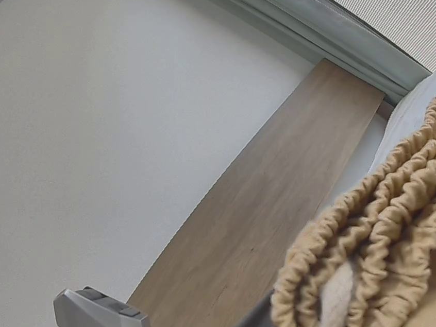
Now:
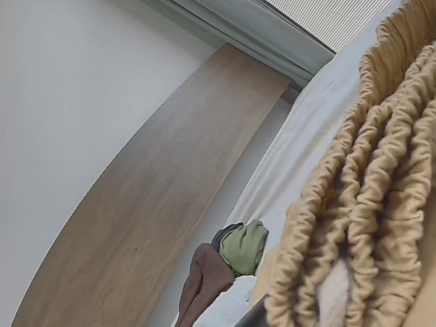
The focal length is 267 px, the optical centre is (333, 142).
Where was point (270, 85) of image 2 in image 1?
[367, 99]
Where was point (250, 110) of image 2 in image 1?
[352, 123]
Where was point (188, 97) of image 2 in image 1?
[295, 109]
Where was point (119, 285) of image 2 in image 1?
[234, 282]
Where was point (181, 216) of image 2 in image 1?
[294, 220]
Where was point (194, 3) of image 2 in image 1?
[295, 21]
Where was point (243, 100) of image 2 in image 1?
[344, 113]
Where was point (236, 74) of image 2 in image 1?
[336, 89]
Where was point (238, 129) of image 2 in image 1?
[342, 140]
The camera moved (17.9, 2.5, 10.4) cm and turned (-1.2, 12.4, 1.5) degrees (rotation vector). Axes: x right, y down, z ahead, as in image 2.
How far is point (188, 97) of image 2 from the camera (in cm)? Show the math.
In image 1: (295, 109)
Lens distortion: too large to triangulate
Depth ≈ 103.9 cm
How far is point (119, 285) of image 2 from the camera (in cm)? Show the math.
In image 1: (234, 282)
Lens distortion: too large to triangulate
Depth ≈ 63.5 cm
